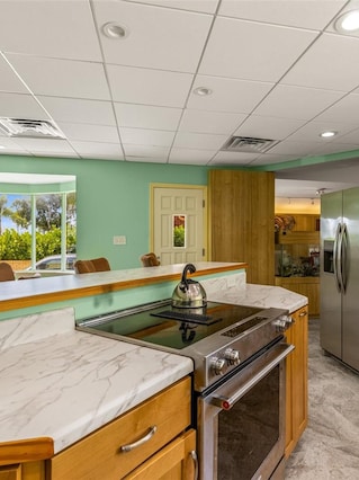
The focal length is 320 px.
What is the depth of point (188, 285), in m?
1.757
